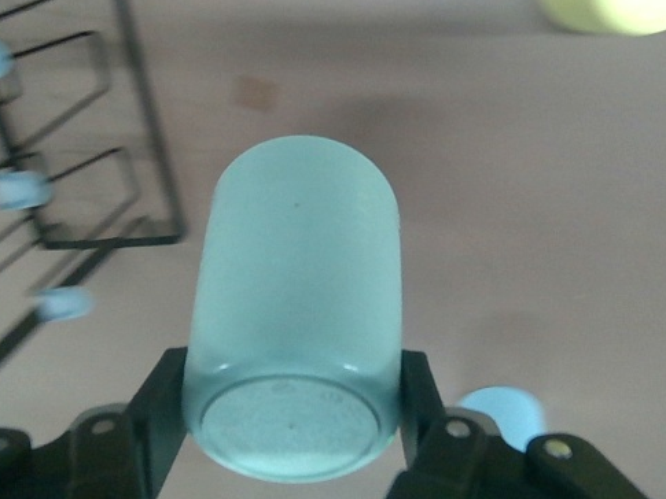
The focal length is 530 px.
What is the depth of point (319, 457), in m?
0.141
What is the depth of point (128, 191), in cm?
43.7
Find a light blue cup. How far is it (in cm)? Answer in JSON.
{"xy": [293, 369], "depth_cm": 12.4}
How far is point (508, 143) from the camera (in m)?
0.383
